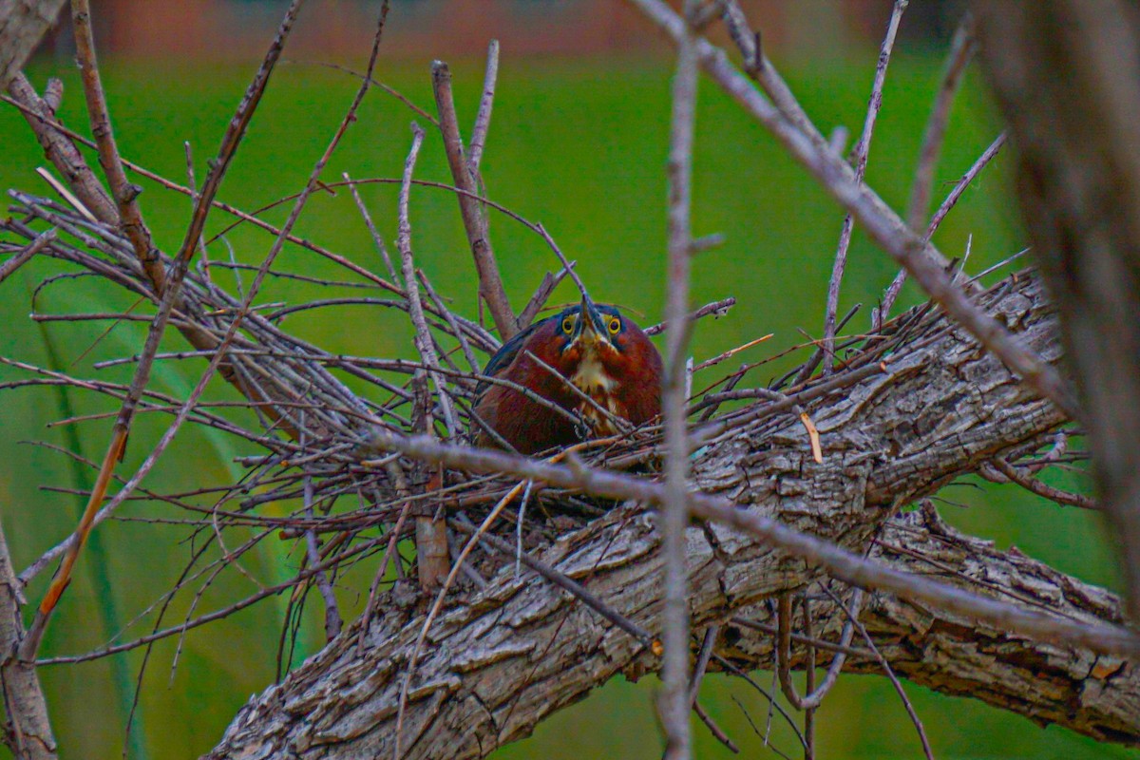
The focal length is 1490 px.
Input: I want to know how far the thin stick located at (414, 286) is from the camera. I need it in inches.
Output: About 33.7 inches.
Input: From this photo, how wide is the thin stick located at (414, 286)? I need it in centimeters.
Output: About 0.8 centimeters.
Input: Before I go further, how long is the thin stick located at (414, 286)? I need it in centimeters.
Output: About 18.3 centimeters.
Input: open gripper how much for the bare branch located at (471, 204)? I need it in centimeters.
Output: About 1.5 centimeters.
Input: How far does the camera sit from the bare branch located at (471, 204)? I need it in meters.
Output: About 1.054 meters.
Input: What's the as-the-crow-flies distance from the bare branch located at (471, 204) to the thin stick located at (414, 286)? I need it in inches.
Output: About 8.3 inches.
